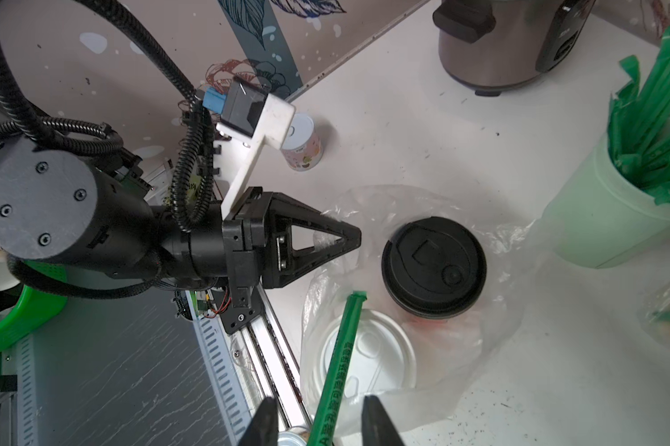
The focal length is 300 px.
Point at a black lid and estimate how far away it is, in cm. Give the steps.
Pixel: (433, 260)
Endpoints: (384, 283), (484, 254)
Apparent size = sqrt((484 - 384)^2 + (283 - 254)^2) = 104 px
Physical size: about 8.7 cm
Distance from the camera = focal length * physical size / apparent size = 300 * 8.7 / 104 = 25.1 cm
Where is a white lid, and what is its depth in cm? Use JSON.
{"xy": [299, 134], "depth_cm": 51.7}
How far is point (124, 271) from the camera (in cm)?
20.4
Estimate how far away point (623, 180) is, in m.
0.27
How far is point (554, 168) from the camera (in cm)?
43.9
